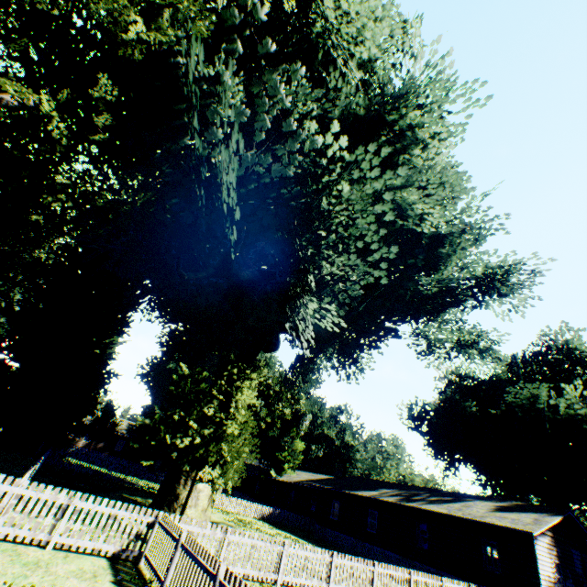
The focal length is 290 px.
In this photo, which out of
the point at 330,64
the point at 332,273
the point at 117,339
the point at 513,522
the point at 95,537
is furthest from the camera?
the point at 117,339

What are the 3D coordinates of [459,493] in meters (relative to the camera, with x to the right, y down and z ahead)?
(14.74, 17.84, 26.12)

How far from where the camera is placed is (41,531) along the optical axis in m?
7.85

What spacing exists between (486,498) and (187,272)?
97.1 feet

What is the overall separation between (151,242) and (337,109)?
10.9 metres

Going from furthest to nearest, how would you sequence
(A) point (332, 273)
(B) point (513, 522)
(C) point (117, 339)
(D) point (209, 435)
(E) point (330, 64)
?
(C) point (117, 339), (B) point (513, 522), (E) point (330, 64), (A) point (332, 273), (D) point (209, 435)

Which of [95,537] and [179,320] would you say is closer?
[95,537]

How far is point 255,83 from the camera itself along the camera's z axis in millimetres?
11695

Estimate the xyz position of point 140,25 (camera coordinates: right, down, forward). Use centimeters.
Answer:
(-357, -627, 686)

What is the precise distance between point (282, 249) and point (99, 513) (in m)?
13.0

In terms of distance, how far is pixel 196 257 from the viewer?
1379 cm

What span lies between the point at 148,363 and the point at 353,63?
237ft

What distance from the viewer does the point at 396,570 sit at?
13641 millimetres

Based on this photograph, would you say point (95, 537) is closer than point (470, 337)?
Yes

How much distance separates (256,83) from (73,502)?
15450mm

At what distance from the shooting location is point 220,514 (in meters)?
26.2

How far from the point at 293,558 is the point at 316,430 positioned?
48.5 meters

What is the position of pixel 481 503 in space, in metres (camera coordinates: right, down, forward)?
(14.86, 16.52, 23.14)

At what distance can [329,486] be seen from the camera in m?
31.0

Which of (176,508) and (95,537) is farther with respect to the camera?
(176,508)

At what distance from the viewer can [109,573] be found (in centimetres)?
744

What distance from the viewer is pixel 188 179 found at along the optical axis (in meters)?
11.1

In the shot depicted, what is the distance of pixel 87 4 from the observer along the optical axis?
8.05 meters
